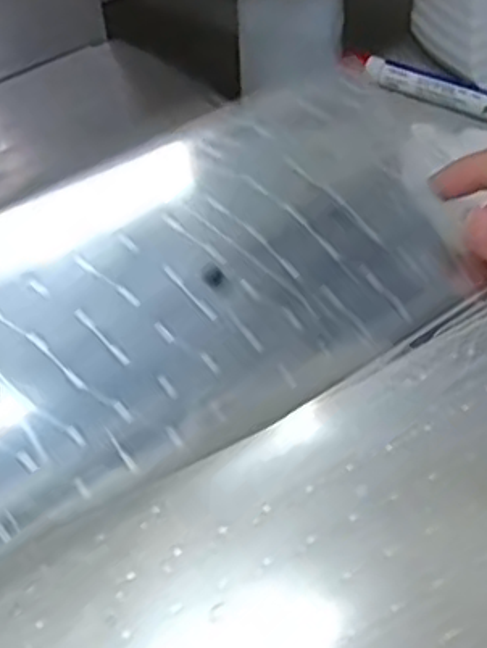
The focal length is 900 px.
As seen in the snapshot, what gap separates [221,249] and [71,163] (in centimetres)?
16.9

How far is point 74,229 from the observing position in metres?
0.355

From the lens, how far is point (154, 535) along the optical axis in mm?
341

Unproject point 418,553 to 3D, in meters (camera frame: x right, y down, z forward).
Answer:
(0.067, 0.088, 0.337)

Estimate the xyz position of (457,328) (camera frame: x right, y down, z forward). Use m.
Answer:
(0.091, 0.002, 0.377)

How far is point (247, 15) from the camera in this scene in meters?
0.497

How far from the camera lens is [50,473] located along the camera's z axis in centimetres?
32.9

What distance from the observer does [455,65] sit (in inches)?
21.23

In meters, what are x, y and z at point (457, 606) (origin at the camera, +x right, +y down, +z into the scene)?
(0.079, 0.105, 0.325)

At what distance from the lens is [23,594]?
0.333 meters

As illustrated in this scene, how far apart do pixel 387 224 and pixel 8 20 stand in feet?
0.856

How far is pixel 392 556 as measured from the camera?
0.336m

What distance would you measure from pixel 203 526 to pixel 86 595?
49mm

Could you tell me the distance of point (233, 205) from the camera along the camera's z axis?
1.197 feet

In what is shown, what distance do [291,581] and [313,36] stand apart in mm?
307

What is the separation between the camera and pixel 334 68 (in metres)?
0.507

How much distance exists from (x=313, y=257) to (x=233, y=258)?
0.033m

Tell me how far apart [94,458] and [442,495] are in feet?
0.446
